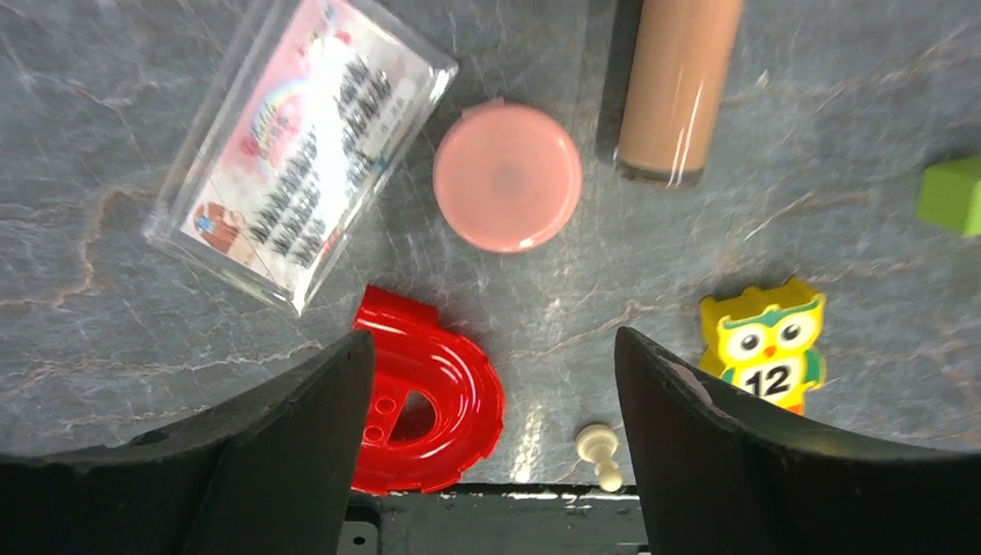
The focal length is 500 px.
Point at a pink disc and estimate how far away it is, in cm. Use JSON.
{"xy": [509, 167], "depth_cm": 17.9}
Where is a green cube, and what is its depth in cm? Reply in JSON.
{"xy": [949, 208], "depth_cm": 20.7}
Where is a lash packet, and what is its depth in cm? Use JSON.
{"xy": [332, 81], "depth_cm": 17.6}
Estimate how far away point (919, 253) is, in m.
0.232
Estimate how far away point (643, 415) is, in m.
0.119
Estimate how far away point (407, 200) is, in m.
0.198
